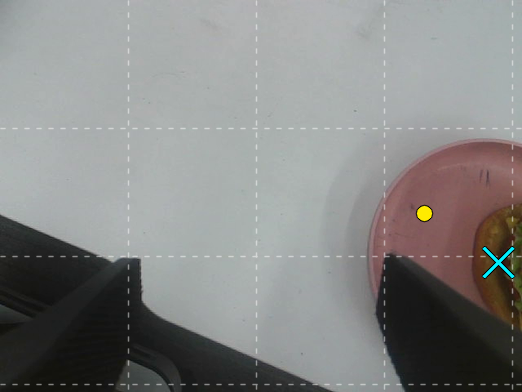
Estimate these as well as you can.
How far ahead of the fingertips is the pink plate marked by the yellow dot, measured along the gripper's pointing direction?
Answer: 212 mm
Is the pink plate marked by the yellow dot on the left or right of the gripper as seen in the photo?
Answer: right
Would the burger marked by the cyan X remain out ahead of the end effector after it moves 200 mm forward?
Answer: nope
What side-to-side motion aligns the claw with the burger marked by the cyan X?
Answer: right 186 mm
